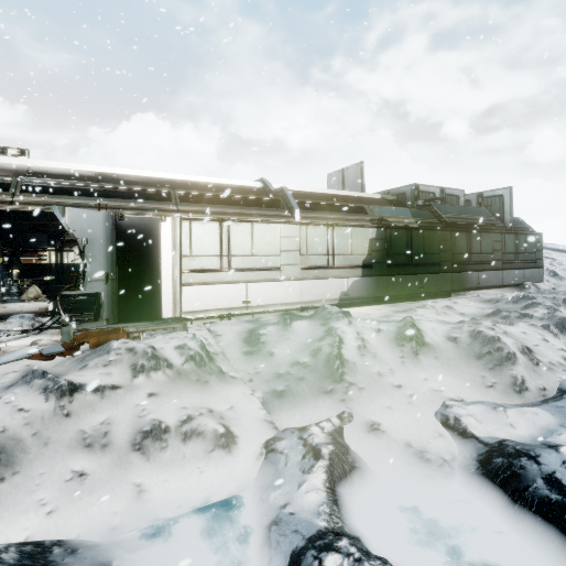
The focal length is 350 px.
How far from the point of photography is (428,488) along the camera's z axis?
4425mm

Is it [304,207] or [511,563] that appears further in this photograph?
[304,207]

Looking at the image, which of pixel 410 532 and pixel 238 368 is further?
pixel 238 368

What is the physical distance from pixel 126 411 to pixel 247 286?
5.52m

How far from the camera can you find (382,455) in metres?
5.01

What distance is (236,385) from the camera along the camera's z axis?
677 cm

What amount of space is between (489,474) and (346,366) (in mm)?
2923

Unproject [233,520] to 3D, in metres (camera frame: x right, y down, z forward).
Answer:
(-0.54, 2.67, 4.26)

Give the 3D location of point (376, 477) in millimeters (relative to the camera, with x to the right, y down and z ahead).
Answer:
(1209, 2474, 4658)

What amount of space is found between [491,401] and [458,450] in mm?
1834

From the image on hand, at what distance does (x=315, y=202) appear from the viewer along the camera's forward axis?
12.5 m

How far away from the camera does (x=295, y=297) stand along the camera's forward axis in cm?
1116

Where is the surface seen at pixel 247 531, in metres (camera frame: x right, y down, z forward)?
(-0.37, 2.63, 4.01)

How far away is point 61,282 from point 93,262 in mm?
8966

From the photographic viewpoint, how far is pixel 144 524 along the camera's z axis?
405 cm

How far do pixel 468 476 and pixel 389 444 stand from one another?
42.2 inches

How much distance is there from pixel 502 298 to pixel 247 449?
1220 cm

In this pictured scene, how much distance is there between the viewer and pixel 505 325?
357 inches

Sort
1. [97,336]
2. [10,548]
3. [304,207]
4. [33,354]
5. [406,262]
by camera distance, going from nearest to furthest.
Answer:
1. [10,548]
2. [33,354]
3. [97,336]
4. [406,262]
5. [304,207]

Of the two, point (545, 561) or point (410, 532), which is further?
point (410, 532)

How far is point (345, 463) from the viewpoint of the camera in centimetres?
461

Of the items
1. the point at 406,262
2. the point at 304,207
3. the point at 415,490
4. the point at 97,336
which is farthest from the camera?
the point at 304,207

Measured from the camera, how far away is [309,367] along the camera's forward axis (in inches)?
275
